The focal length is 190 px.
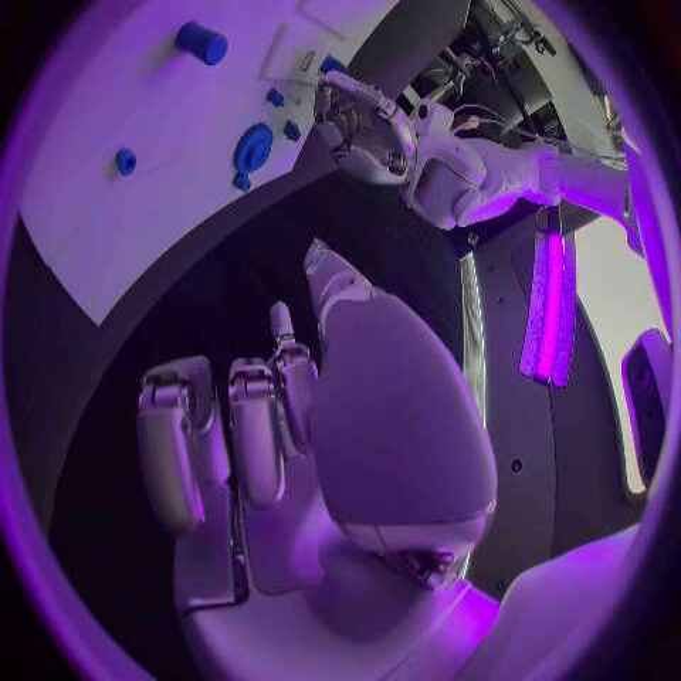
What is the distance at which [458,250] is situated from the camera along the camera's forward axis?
8.006 feet

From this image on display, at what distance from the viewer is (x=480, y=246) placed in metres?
2.339

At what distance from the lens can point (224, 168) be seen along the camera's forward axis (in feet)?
0.580

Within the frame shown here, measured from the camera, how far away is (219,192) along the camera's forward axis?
0.658 feet

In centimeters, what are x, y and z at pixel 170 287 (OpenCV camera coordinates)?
(-27.0, -7.1, 24.2)

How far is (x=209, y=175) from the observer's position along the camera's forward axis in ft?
0.532

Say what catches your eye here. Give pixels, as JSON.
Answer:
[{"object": "bright light strip", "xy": [549, 305]}]

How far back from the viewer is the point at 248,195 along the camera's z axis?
0.306m

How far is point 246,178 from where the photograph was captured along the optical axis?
21.4 cm

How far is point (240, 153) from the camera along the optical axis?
0.172m

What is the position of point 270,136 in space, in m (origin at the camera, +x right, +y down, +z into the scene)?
(-0.084, -0.212, 0.186)
